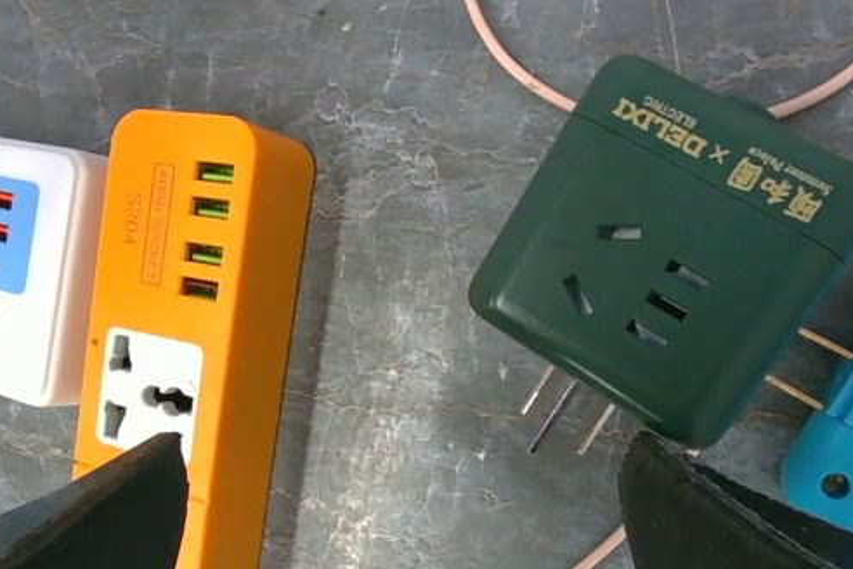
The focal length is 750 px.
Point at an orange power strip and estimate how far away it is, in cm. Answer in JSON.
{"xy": [207, 203], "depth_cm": 20.3}
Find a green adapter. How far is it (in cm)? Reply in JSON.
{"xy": [682, 235], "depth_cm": 13.4}
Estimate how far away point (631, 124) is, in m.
0.14
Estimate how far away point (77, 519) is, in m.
0.10
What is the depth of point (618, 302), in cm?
13.8
